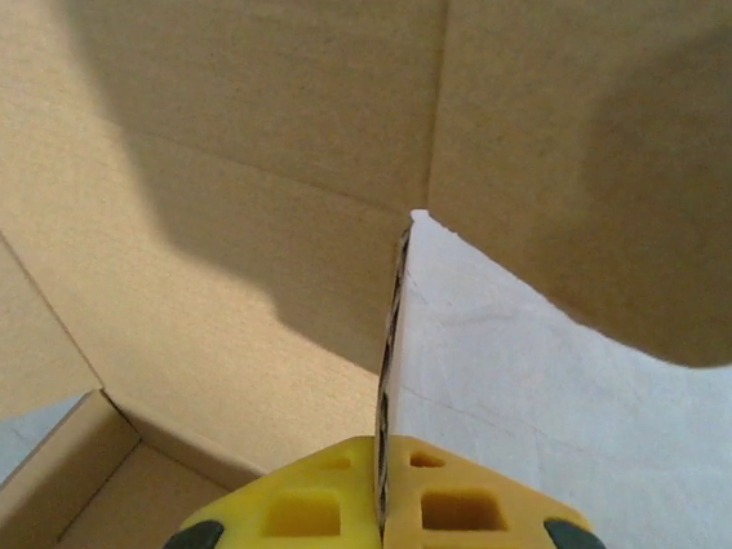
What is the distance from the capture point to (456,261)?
12.33 inches

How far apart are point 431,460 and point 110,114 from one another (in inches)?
3.20

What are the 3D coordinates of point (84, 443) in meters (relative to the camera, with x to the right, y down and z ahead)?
(-0.130, 0.078, 0.234)

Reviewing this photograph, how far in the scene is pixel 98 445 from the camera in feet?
0.797

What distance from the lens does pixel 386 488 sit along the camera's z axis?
0.068 m

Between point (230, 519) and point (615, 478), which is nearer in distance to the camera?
point (230, 519)

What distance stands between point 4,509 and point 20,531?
0.044 feet

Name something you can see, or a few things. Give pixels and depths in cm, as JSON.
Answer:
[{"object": "box", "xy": [223, 222], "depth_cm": 9.8}]

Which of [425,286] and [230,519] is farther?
[425,286]

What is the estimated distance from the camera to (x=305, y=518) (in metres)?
0.073

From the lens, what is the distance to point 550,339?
278mm

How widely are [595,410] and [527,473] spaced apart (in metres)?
0.049

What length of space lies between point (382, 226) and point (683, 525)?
23.3cm

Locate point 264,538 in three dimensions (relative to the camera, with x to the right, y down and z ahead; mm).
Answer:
(-12, 32, 61)

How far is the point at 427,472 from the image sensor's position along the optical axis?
75 millimetres

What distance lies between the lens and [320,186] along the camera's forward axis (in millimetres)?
79

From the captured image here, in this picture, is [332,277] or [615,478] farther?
[615,478]

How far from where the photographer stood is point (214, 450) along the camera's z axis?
0.212 metres
